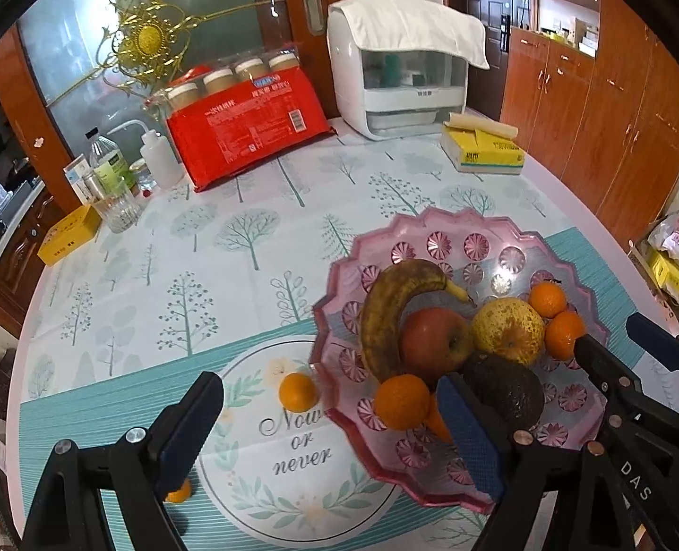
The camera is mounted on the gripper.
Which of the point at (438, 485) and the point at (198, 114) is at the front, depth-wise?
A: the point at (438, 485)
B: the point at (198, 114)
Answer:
A
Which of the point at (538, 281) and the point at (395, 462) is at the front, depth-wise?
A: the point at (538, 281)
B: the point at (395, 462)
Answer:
B
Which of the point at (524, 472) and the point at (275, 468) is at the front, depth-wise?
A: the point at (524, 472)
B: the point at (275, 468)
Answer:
A
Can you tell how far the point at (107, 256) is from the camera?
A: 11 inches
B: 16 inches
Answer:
B
